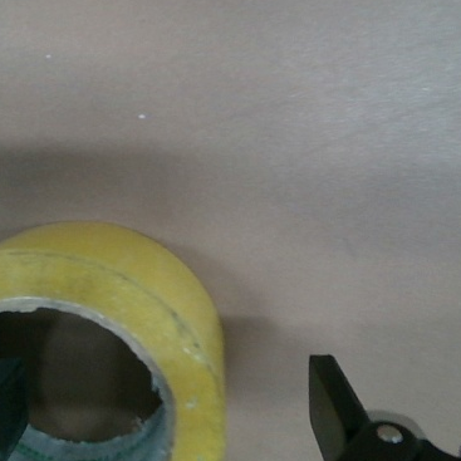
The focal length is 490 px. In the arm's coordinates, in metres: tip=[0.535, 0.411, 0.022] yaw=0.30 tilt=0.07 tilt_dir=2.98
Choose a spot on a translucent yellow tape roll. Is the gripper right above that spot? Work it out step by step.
Translucent yellow tape roll: at (101, 271)
Going straight down, the gripper lands at: (168, 366)
Offset right in the picture ≈ -0.014 m
Offset up in the picture ≈ 0.040 m
Picture right, in the arm's axes = (cos(yaw), sin(yaw)) = (cos(0.30), sin(0.30)) = (0.955, 0.296)
Picture up, in the arm's axes = (-sin(yaw), cos(yaw)) = (-0.296, 0.955)
Move = offset right × picture right + offset up × picture up = -0.014 × (0.955, 0.296) + 0.040 × (-0.296, 0.955) = (-0.025, 0.034) m
Goal = tip + move = (0.535, 0.411) + (-0.025, 0.034) = (0.510, 0.445) m
Distance to move = √((-0.025)² + 0.034²) = 0.042 m
Lined up (within 0.02 m)? 0.042 ≥ 0.02, so no
